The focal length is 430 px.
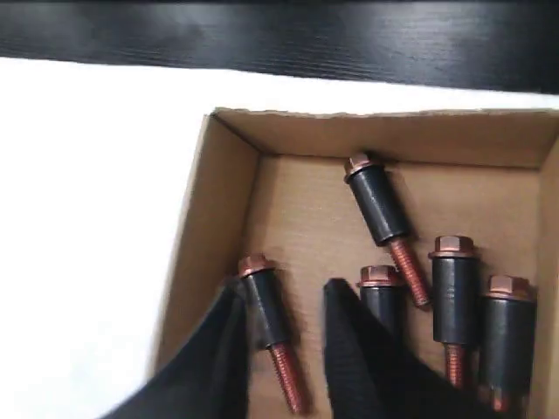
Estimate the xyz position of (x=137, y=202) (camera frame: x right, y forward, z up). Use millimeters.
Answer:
(-86, 252, -7)

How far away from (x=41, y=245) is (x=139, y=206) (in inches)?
2.85

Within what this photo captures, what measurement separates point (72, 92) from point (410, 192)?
0.770 feet

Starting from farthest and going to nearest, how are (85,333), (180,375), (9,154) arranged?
(9,154) → (85,333) → (180,375)

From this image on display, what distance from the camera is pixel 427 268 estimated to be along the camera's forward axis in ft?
0.619

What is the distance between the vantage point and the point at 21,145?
29.4 cm

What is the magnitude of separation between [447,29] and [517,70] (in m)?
0.040

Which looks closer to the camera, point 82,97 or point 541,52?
point 541,52

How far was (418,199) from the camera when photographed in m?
0.199

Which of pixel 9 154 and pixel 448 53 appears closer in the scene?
pixel 448 53

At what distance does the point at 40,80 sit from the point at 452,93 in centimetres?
27.6

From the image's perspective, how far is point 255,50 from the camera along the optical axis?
0.835 ft

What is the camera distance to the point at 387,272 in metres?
0.181

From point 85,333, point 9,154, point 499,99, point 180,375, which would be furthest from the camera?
point 9,154

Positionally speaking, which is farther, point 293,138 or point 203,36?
point 203,36

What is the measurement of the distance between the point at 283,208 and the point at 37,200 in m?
0.169

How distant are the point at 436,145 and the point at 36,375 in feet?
0.811

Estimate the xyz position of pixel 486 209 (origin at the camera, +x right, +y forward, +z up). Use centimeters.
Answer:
(8.8, 18.8, -0.8)

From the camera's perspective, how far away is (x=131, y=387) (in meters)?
0.222

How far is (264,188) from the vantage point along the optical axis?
0.744ft

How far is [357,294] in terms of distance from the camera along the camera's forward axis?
195 millimetres

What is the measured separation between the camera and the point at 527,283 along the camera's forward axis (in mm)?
165

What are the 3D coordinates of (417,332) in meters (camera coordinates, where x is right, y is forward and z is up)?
(0.057, 0.184, -0.060)
